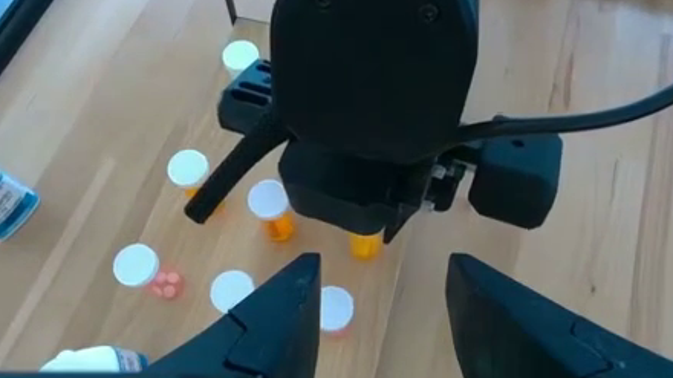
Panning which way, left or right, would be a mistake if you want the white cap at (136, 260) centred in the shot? right
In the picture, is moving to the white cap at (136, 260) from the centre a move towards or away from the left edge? towards
